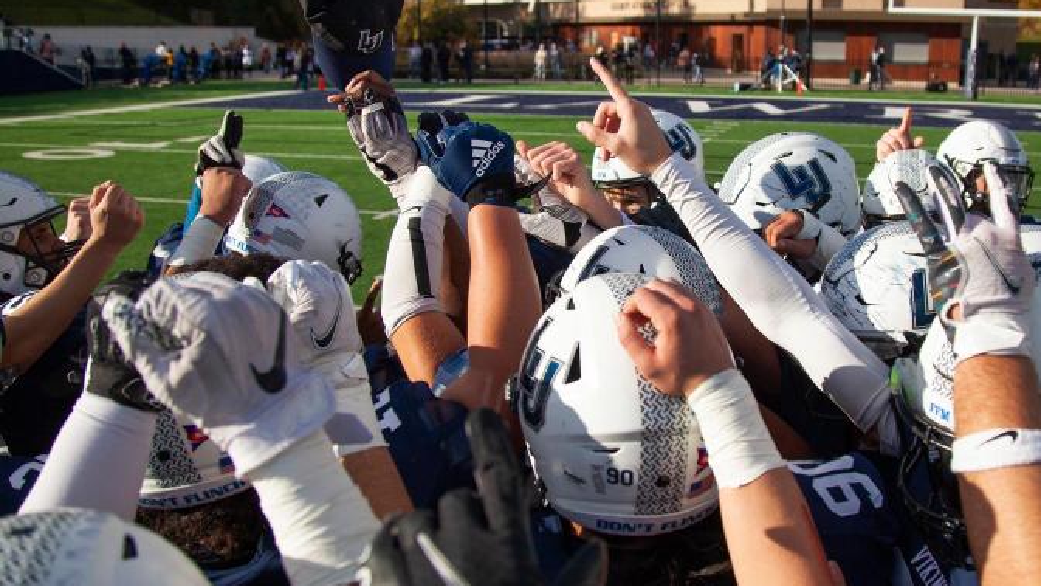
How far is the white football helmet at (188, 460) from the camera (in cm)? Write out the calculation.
Edge pixels: (141, 487), (249, 487)
Real size ≈ 24.5 cm
Size in the image = 249 − 141 = 108 px
Focal length ≈ 960 px
Depth = focal length × real size / size in the image = 960 × 24.5 / 108 = 217.8 cm
